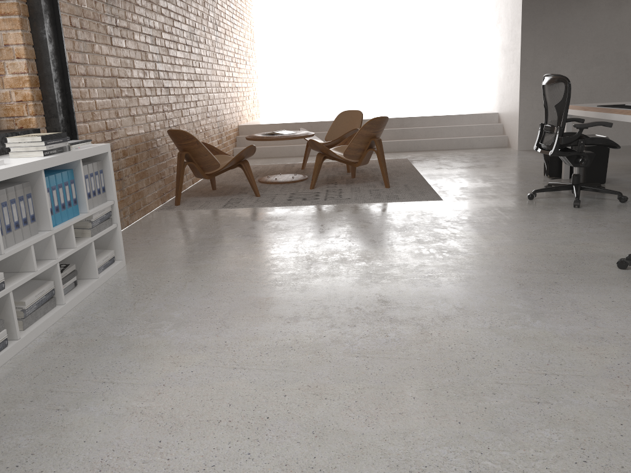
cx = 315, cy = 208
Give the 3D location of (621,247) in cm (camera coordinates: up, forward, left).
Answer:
(-24, 340, -191)

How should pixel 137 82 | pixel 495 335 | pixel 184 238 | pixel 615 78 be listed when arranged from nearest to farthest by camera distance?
pixel 495 335 → pixel 184 238 → pixel 137 82 → pixel 615 78

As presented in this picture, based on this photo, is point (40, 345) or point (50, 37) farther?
point (50, 37)

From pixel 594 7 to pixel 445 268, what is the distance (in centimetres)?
641

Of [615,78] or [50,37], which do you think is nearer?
[50,37]

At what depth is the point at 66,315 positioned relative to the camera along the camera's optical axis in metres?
2.80

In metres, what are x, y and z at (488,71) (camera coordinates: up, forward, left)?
(2.45, 9.74, -3.09)

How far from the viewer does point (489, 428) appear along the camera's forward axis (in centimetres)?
171

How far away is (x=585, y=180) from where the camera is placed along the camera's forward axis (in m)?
5.37

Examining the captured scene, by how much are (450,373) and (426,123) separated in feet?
25.2

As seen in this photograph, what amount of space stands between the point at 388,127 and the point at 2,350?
7755 mm

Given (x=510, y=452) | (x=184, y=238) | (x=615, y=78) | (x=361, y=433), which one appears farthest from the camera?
(x=615, y=78)

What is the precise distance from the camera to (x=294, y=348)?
7.55ft

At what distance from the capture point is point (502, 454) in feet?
5.20

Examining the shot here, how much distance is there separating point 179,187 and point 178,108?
1202mm

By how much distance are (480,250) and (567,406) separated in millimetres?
1753

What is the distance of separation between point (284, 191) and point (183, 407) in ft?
13.4

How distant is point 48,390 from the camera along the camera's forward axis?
2072 mm

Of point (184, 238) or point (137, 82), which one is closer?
point (184, 238)

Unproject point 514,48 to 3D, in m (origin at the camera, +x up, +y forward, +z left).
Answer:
(2.41, 8.18, -2.99)

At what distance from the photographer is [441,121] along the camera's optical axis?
30.5ft

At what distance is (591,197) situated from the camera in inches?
190

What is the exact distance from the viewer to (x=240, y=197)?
18.6ft
